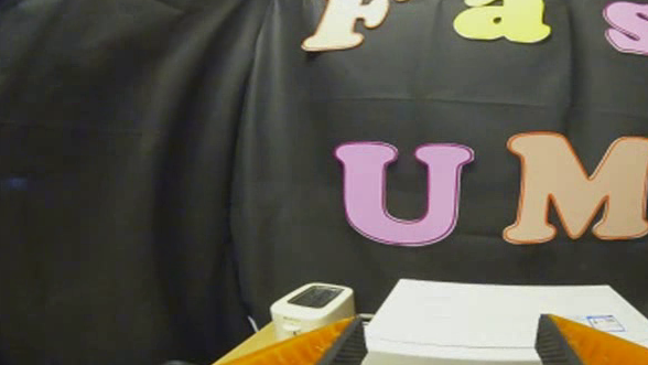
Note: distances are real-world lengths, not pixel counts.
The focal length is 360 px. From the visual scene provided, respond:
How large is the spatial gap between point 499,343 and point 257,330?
76.2cm

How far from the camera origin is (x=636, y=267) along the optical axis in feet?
1.75

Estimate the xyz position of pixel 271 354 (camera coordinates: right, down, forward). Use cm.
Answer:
(-2.5, 7.0, 11.6)

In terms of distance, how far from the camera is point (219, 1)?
866mm

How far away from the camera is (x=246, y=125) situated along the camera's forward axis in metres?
0.96

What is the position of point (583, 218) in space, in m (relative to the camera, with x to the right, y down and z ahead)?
(0.556, 0.094, 0.610)

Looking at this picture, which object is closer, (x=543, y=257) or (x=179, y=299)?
(x=543, y=257)

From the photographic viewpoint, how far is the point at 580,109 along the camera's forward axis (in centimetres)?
62.3

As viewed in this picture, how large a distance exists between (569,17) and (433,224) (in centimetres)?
68.5

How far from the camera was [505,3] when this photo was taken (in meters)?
0.72

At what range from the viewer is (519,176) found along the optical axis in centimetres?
69.9

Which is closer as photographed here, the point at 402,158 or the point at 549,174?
the point at 549,174

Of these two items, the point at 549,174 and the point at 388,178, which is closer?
the point at 549,174

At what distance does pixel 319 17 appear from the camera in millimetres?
947

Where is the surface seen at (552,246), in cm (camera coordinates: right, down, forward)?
(49.4, 16.6, 64.4)

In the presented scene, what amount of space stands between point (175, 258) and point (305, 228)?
1.146ft

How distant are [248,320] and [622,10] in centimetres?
142.4

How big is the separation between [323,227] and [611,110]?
758mm

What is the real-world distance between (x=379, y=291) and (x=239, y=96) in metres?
0.70

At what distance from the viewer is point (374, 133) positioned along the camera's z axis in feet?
2.72

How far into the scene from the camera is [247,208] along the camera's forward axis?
0.94m
